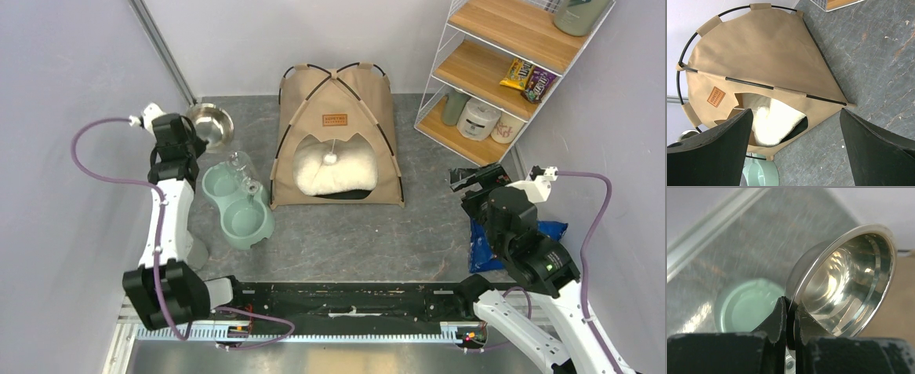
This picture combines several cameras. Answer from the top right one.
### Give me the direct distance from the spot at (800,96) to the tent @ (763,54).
Roughly 16.5 cm.

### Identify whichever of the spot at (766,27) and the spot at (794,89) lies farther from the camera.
The spot at (766,27).

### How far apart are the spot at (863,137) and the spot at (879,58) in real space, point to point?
Roughly 34.9 cm.

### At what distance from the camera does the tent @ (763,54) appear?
Roughly 44.5 cm.

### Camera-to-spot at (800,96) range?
Roughly 36.5 cm.

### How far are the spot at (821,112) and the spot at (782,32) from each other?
Roughly 26.2 cm.

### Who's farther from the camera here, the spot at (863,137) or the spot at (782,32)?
The spot at (782,32).

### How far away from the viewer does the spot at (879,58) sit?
Roughly 38.3 cm.

